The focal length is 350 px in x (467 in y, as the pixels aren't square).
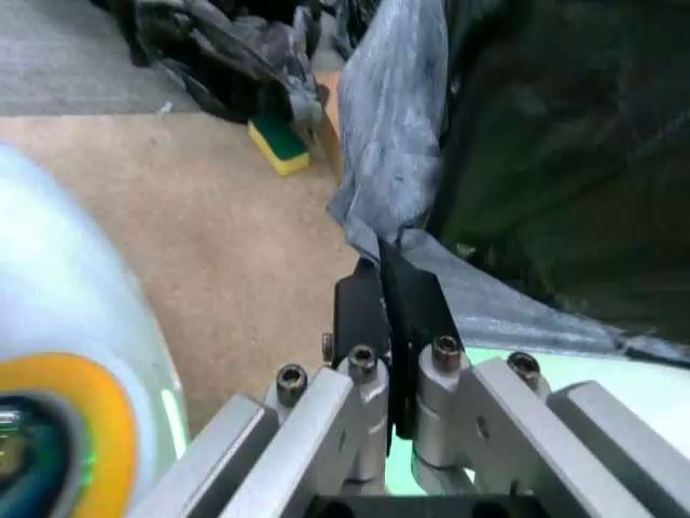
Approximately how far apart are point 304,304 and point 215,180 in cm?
23.0

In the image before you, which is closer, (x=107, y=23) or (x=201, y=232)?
(x=201, y=232)

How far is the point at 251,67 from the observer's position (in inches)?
22.36

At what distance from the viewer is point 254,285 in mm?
491

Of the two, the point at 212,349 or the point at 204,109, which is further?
the point at 204,109

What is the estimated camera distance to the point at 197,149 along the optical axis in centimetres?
60.8

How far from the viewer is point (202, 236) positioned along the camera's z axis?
514 millimetres

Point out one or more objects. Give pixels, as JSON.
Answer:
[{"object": "trash bin", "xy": [582, 162]}]

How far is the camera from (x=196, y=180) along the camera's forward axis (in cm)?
57.1

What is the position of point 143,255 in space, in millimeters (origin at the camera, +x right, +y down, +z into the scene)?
(-269, -6, 476)

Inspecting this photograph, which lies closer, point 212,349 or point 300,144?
point 212,349

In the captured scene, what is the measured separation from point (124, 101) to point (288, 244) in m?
0.376

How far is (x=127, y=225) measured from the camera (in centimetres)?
49.5

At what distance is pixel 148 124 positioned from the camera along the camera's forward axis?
61.2 cm

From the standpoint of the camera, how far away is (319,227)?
588 mm

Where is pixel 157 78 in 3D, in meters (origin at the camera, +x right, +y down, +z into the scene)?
(-0.360, -0.270, 0.685)

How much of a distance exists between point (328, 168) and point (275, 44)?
18.1 cm

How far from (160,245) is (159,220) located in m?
0.038
